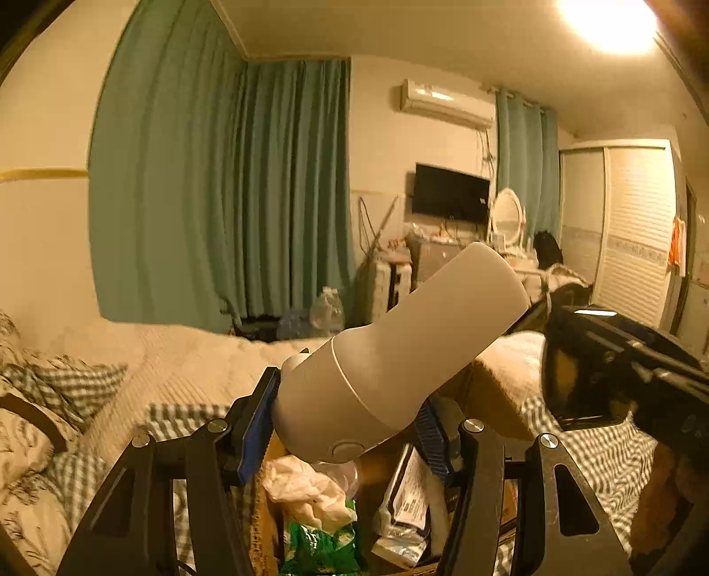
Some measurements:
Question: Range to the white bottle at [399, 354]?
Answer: About 80 millimeters.

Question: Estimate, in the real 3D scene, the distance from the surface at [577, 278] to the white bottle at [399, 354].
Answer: About 2017 millimeters.

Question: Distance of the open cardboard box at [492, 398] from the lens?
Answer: About 278 millimeters.

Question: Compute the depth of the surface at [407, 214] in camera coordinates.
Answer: About 2114 millimeters.

